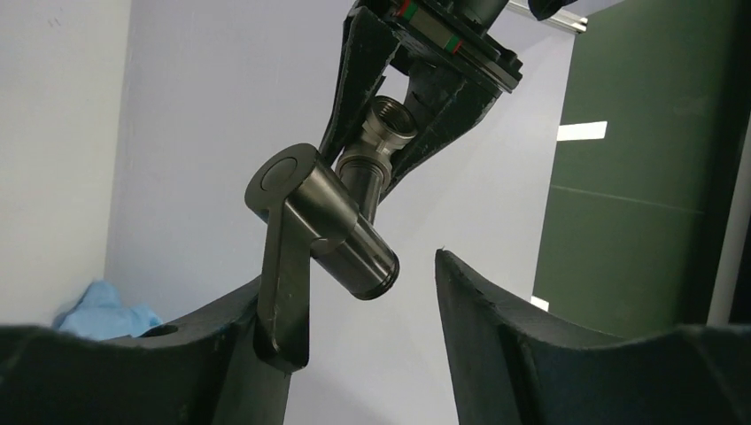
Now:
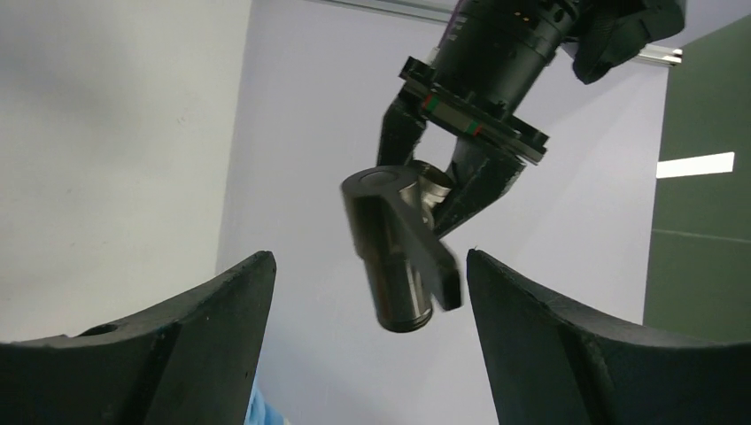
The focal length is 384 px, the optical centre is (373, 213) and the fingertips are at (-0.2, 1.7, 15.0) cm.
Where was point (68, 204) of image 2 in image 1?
out of view
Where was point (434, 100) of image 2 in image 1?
[412, 6]
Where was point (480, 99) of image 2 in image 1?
[458, 12]
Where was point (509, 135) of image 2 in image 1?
[488, 56]
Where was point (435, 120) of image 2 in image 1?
[412, 32]
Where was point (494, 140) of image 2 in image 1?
[472, 61]
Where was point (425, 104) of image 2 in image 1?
[401, 12]
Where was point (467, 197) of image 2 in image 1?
[440, 125]
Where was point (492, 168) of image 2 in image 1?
[470, 92]
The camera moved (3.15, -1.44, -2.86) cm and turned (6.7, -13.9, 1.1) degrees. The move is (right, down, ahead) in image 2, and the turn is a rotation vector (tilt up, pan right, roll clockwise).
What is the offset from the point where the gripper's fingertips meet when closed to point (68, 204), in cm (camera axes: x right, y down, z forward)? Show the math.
Same point in image 1: out of view, so can't triangulate
Estimated depth ~ 28.2 cm
Right of the camera ~ -22.7 cm
Down from the camera ~ -0.7 cm
Offset = (right, down, depth) - fingertips = (-22.7, -0.7, 28.2) - (-0.2, 1.7, 15.0) = (-22.5, -2.4, 13.2) cm
Is that point where the fingertips would close? no
